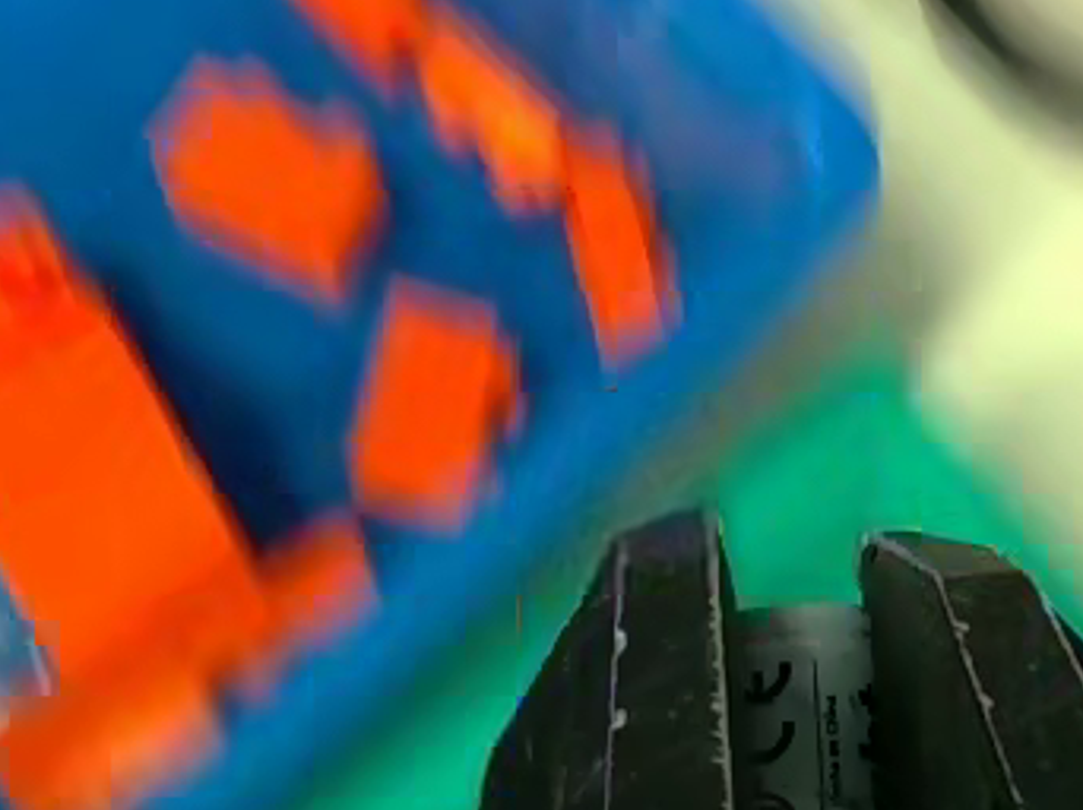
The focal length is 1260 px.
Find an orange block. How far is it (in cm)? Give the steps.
Position in the image: (270, 178)
Opposite edges: (160, 117), (378, 226)
Size in the image = √((378 − 160)² + (226 − 117)²) = 244 px
Real size ≈ 4.2 cm
Depth = focal length × real size / size in the image = 1260 × 4.2 / 244 = 21.7 cm
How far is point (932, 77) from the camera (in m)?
0.25
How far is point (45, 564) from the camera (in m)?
0.18
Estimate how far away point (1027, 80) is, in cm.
25.5
